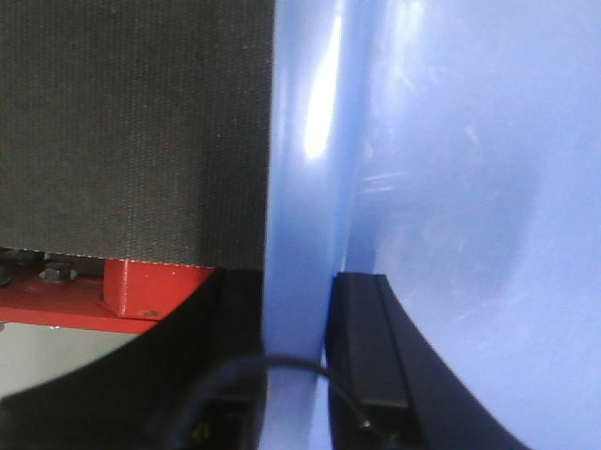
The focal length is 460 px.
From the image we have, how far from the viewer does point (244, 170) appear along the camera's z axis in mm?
195

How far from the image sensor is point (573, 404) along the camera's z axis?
0.161m

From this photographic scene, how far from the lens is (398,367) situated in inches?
3.05

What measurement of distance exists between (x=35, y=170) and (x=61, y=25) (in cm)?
6.2

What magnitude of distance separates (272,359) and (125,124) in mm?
145

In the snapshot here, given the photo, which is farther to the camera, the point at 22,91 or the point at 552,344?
the point at 22,91

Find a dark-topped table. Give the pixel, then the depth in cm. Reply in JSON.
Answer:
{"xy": [132, 123], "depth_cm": 19.8}

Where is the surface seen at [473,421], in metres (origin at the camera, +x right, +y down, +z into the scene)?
(0.025, 0.030, 0.065)

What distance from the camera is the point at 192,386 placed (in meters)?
0.069

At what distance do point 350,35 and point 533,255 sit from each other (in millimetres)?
87

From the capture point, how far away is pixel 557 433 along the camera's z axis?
0.545ft

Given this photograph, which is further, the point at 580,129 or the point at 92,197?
the point at 92,197

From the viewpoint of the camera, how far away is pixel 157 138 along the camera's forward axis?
7.85 inches

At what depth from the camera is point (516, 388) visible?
0.161m

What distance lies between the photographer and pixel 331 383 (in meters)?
0.081

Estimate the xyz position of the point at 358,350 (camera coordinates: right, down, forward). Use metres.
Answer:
(0.012, 0.026, 0.081)

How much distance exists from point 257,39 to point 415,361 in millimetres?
140
